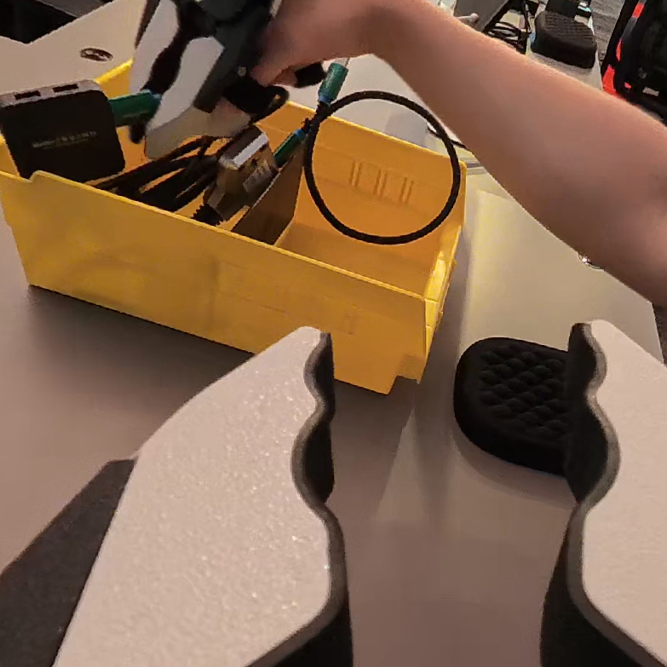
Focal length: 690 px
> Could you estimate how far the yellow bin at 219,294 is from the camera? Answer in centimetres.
48.1 centimetres
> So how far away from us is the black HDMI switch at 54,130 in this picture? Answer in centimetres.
46.6 centimetres
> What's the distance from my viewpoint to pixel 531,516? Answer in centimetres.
43.8 centimetres
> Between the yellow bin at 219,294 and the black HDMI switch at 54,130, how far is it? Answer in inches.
5.3 inches
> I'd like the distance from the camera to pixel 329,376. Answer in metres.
0.121 metres
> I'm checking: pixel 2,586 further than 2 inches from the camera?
yes
